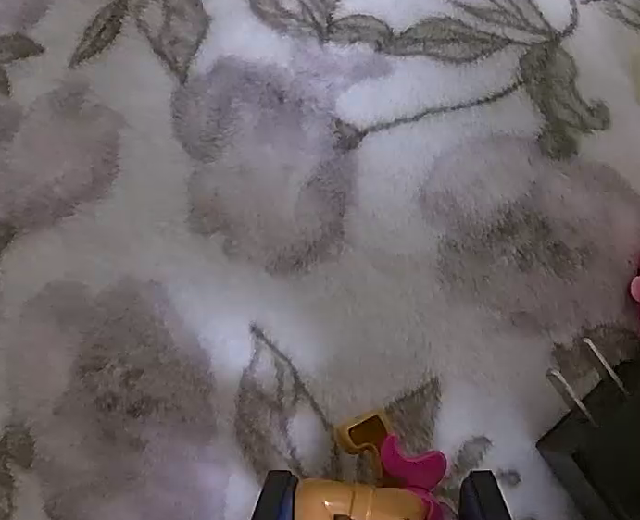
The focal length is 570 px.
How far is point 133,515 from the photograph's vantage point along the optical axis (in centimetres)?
13.2

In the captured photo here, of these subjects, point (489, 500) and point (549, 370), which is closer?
point (489, 500)

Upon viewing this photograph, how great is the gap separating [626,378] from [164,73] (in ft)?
0.500

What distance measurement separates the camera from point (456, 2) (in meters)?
0.167

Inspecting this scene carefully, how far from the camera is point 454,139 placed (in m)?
0.157

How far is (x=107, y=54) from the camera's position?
0.158m

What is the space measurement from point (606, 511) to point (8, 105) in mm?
203

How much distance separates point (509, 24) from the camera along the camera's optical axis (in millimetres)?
166

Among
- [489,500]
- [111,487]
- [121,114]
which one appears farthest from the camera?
[121,114]

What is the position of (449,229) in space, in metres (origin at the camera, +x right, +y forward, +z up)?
(0.035, 0.151, 0.009)

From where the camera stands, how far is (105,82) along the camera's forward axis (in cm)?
15.6

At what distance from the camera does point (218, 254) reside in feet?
0.484

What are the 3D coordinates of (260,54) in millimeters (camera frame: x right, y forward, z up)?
(-18, 160, 61)

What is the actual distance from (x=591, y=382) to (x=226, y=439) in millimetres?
101

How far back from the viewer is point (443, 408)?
14.2cm

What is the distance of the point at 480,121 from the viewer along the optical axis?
15.9cm

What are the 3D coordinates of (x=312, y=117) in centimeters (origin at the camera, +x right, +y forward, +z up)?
(-0.3, 15.6, 4.0)

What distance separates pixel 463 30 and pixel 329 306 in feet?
0.316

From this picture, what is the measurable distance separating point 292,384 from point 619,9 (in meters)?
0.171

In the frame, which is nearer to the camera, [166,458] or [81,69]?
[166,458]

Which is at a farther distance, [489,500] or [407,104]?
[407,104]

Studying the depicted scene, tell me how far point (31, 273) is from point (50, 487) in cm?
5.8

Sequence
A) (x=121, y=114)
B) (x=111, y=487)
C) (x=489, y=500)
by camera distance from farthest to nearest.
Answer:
(x=121, y=114) → (x=111, y=487) → (x=489, y=500)
